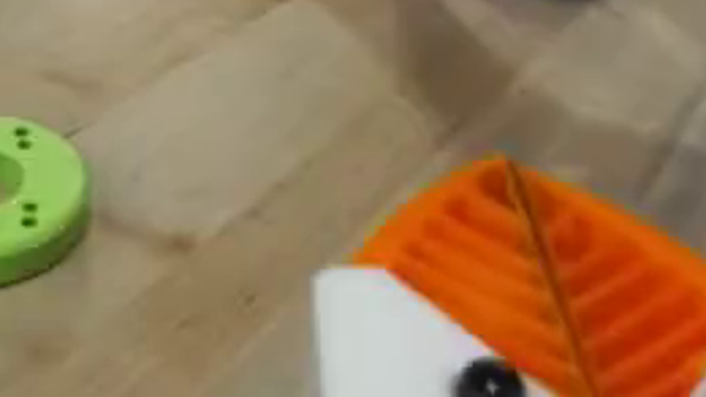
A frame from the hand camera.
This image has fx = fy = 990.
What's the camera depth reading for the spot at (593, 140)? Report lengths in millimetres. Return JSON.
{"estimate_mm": 514}
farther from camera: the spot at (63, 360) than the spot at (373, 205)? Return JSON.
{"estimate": false}
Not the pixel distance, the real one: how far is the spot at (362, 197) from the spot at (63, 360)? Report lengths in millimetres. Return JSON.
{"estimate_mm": 158}
